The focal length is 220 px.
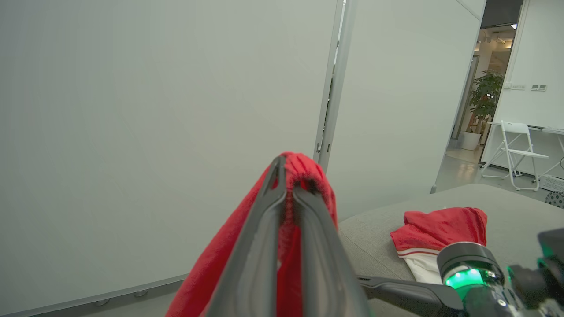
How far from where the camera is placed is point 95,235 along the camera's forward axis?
506 millimetres

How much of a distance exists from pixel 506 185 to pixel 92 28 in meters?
4.035

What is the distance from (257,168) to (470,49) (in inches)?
54.68

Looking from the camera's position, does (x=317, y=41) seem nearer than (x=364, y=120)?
Yes

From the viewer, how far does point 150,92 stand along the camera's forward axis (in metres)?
0.487

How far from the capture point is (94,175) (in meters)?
0.475

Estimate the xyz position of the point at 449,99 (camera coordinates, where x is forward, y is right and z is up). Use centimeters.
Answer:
(120.3, 94.4, 29.3)

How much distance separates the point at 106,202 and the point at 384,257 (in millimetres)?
657

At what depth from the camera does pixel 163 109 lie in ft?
1.677

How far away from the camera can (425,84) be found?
1.044 metres

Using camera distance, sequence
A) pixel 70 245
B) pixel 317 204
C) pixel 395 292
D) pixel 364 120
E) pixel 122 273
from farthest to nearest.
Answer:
pixel 364 120 → pixel 122 273 → pixel 70 245 → pixel 395 292 → pixel 317 204

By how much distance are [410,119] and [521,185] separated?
3031mm

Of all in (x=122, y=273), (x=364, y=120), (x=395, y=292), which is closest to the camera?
(x=395, y=292)

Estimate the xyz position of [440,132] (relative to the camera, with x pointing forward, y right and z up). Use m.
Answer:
(1.248, 0.923, 0.109)

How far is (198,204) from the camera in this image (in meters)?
0.620

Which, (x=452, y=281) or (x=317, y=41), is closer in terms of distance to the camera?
(x=452, y=281)

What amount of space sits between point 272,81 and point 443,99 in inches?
41.50

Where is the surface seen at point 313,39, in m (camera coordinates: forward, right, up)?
(0.667, 0.093, 0.345)

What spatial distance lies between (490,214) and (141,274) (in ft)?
3.539

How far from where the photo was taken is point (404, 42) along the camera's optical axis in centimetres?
88.9

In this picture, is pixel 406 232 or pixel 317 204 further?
pixel 406 232

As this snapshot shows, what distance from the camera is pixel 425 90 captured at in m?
1.056

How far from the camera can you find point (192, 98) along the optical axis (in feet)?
1.764
